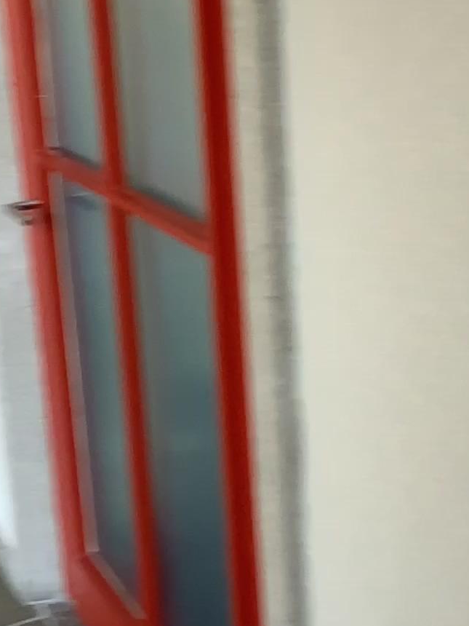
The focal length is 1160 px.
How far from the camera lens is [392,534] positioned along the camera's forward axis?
1.22 m

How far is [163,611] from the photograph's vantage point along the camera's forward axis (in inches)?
86.8

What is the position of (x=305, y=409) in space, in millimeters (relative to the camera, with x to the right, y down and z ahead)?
(80, 109, 1348)

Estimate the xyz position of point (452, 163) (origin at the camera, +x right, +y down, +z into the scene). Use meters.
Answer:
(0.18, -0.13, 0.98)

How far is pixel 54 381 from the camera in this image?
251 centimetres

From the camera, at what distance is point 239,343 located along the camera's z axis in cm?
159

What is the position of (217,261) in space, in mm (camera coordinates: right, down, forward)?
(-24, -73, 1654)

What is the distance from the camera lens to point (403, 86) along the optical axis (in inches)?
40.2

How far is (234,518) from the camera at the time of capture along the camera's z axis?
5.73 feet

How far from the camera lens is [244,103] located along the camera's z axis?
134 cm

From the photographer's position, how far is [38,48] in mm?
2280

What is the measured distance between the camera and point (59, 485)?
256cm
